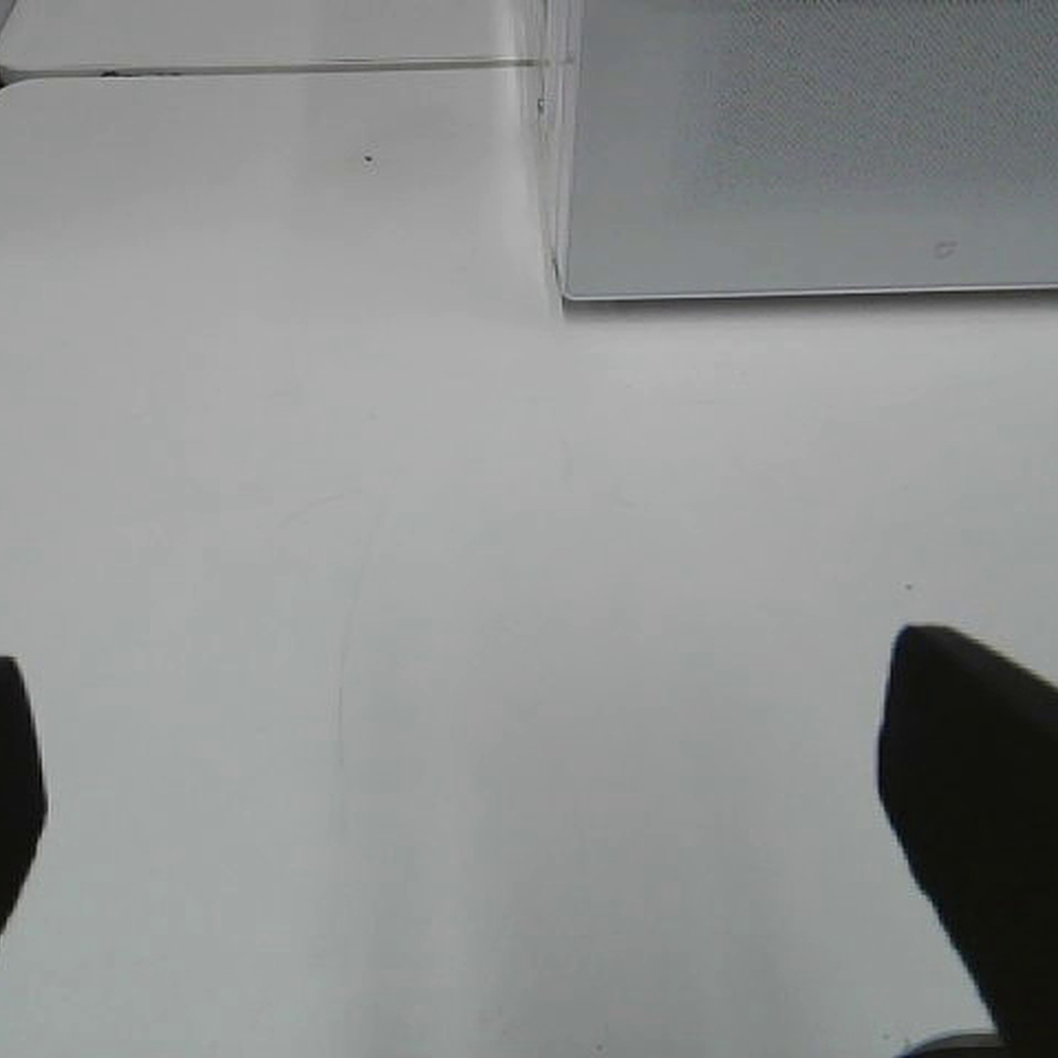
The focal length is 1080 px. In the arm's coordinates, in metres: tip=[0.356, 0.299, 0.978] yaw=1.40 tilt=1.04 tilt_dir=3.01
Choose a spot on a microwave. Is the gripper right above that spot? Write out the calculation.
Microwave: at (862, 144)
Going straight down, the gripper lands: below the picture
Gap right in the picture ≈ 0.163 m
Gap up in the picture ≈ 0.350 m
Picture right, in the arm's axes = (cos(yaw), sin(yaw)) = (cos(1.40), sin(1.40)) = (0.170, 0.985)
Picture up, in the arm's axes = (-sin(yaw), cos(yaw)) = (-0.985, 0.170)
Move = gap right × picture right + gap up × picture up = 0.163 × (0.170, 0.985) + 0.350 × (-0.985, 0.170) = (-0.317, 0.220) m
New position = tip + move = (0.356, 0.299) + (-0.317, 0.220) = (0.039, 0.519) m
Length of the move = √((-0.317)² + 0.220²) = 0.386 m
Lined up (within 0.02 m)? 0.386 ≥ 0.02, so no
